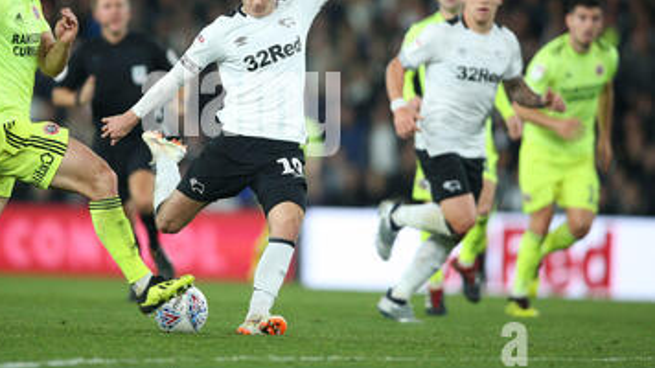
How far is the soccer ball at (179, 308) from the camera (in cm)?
1610.9
